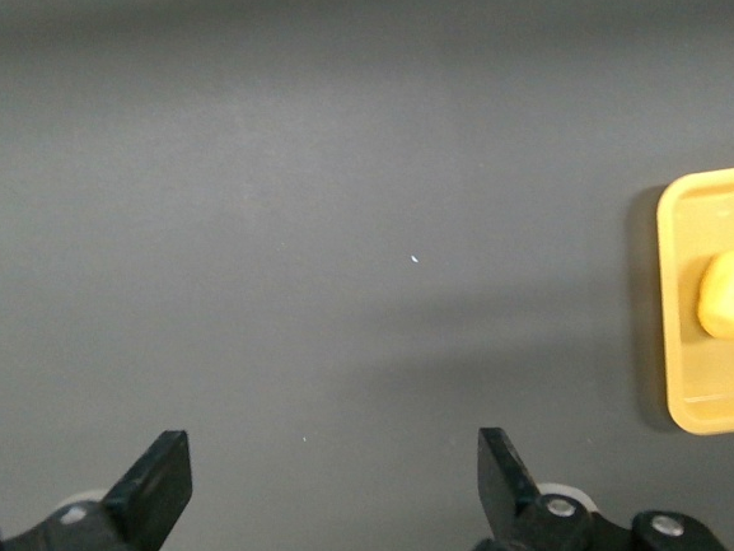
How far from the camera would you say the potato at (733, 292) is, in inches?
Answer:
About 18.3 in.
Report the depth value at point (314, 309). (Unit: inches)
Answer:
20.1 in or so.
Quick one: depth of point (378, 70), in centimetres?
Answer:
Maybe 48.1 cm.
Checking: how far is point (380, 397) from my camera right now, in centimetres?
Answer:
52.3 cm from the camera.
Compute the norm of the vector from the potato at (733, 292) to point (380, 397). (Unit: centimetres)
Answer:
Best guess: 35.7 cm.
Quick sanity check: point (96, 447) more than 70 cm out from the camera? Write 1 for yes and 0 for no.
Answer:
0
